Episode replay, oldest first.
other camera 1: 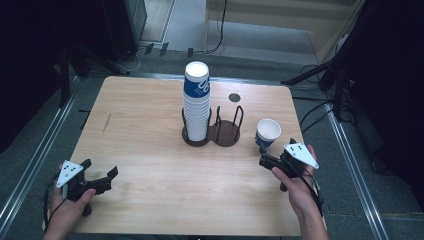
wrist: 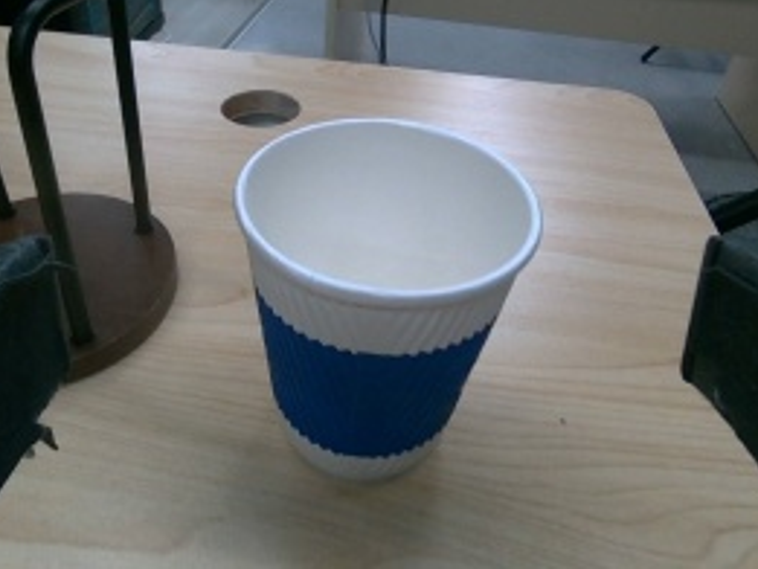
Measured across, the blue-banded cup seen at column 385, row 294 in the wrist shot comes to 68 millimeters.
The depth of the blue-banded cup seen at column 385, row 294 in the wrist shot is 135 millimeters.
